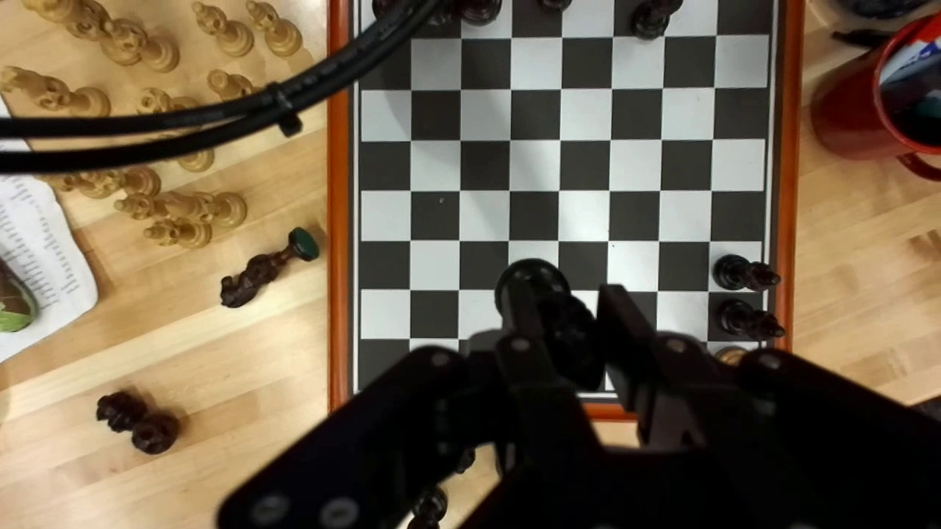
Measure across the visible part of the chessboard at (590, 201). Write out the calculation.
Physical span: about 36.5 cm
Edges: (330, 203), (792, 201)
Span in the image = sqrt((792 - 330)^2 + (203 - 201)^2) = 462 px
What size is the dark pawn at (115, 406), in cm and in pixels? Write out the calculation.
Physical span: about 3.4 cm
Edges: (102, 397), (136, 422)
Span in the image = sqrt((136 - 102)^2 + (422 - 397)^2) = 42 px
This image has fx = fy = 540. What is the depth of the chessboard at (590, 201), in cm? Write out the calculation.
Depth = focal length * physical span / span in the image = 540 * 36.5 / 462 = 42.7 cm
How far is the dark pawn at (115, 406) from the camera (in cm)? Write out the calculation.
Depth = focal length * physical span / span in the image = 540 * 3.4 / 42 = 43.7 cm
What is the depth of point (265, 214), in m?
0.454
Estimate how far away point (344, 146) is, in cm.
43.3
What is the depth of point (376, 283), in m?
0.436
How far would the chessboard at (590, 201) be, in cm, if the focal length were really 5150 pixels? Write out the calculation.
Depth = focal length * physical span / span in the image = 5150 * 36.5 / 462 = 406.9 cm
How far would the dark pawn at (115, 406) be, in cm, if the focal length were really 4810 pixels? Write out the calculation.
Depth = focal length * physical span / span in the image = 4810 * 3.4 / 42 = 389.4 cm
